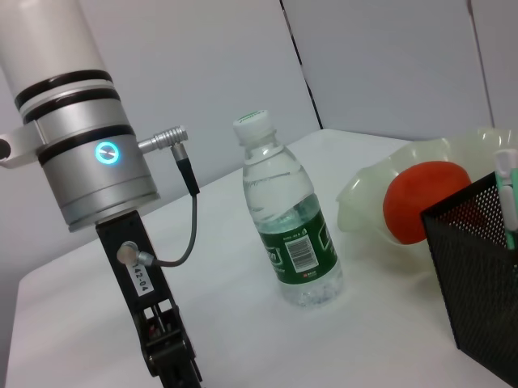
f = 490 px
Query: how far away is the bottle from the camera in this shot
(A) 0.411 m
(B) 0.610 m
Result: A
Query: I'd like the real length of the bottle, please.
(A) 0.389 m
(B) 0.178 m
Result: B
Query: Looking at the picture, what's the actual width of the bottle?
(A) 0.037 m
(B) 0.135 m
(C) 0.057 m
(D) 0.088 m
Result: C
